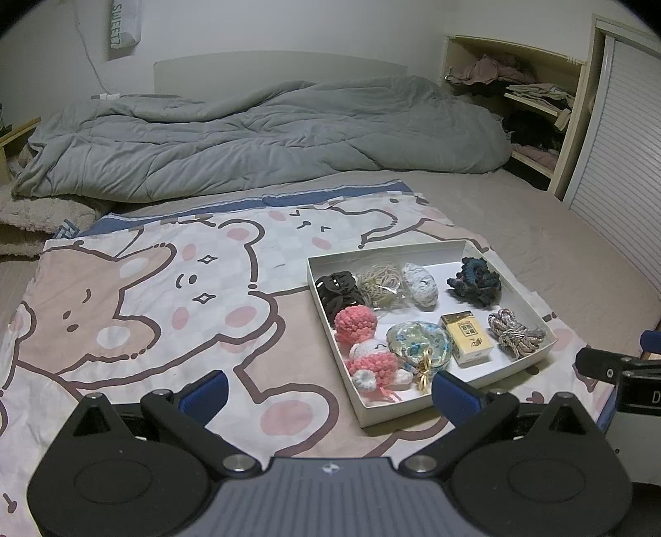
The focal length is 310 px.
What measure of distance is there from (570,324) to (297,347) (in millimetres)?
531

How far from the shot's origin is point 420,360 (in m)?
0.360

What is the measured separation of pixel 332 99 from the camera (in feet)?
3.228

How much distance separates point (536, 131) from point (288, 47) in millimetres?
1178

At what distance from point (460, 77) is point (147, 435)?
67.89 inches

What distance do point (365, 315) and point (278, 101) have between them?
992 millimetres

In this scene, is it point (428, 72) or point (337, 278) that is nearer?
point (337, 278)

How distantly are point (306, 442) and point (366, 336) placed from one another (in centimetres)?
14.3

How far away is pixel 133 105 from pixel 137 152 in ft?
0.971

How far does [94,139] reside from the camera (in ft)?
1.949

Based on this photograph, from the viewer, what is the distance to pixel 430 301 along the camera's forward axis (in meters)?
0.455

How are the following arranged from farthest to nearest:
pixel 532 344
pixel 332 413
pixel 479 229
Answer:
pixel 479 229 → pixel 532 344 → pixel 332 413

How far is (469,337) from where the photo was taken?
0.391 meters

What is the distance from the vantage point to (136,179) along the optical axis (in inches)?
24.93

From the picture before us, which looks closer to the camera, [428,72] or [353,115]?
[353,115]

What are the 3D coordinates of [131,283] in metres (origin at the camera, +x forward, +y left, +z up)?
(0.466, 0.354, 0.034)

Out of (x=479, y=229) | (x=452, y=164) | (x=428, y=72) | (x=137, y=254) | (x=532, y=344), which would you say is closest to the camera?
(x=532, y=344)

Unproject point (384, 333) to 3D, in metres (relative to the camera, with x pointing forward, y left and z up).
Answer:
(0.429, -0.076, -0.042)

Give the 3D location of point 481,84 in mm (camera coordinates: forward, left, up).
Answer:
(1038, -699, 1013)

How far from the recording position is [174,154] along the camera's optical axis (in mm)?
693

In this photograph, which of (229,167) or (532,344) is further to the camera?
(229,167)

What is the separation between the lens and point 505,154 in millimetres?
1049

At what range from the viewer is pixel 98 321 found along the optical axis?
15.77 inches
